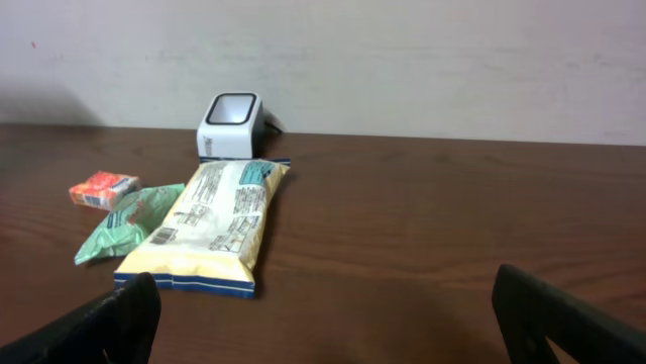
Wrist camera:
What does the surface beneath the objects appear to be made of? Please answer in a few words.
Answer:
Dark brown wood
From where this photo was taken, how far away is the spot at [249, 67]? Measure in metres. No need to be exact.
Answer:
Approx. 0.57m
Which is closest to the camera between the snack bag seen at [217, 228] and the spot at [102, 302]?
Answer:
The spot at [102, 302]
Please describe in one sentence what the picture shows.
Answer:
Three packets of different colours and a small white device with a dark-framed face rest on a brown table against a pale wall, with black gripper fingers visible at the lower edges.
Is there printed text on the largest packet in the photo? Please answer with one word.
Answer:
Yes
what depth is the spot at [328, 21] at
Measure in metres. No need to be exact.
Answer:
Approx. 0.51m
